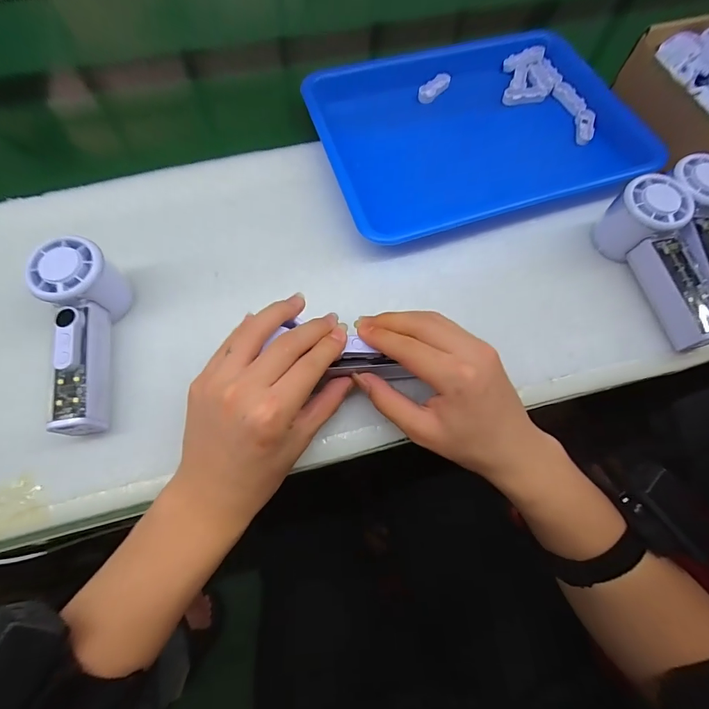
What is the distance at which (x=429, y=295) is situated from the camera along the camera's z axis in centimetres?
36.1

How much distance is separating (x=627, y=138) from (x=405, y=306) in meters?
0.33

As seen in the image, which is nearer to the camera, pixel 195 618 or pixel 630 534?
pixel 630 534

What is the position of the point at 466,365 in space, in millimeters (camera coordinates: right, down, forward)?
(73, 7, 252)

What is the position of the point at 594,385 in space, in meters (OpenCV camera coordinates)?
(0.207, 0.027, 0.334)

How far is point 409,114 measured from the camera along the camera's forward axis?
460 millimetres

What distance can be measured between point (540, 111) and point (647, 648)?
1.758 ft

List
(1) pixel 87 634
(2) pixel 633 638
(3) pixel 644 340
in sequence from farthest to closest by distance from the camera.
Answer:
(3) pixel 644 340
(2) pixel 633 638
(1) pixel 87 634

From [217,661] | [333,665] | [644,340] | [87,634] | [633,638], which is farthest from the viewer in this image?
[217,661]

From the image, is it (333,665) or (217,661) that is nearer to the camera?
(333,665)

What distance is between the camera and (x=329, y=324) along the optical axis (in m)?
0.28

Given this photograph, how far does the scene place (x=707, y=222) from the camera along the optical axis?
354 mm

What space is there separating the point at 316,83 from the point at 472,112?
7.40 inches

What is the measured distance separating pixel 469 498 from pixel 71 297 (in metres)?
0.42

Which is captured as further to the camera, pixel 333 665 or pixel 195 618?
pixel 195 618

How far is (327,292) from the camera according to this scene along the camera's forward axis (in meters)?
0.37

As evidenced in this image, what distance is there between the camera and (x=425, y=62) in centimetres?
46.9

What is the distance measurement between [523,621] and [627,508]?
0.16 metres

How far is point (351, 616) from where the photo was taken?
41.5 cm

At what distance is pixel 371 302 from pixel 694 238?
296mm

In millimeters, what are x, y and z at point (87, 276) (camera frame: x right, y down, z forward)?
(-205, -60, 297)

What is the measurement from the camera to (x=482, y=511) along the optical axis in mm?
411

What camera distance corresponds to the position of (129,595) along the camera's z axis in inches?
8.94
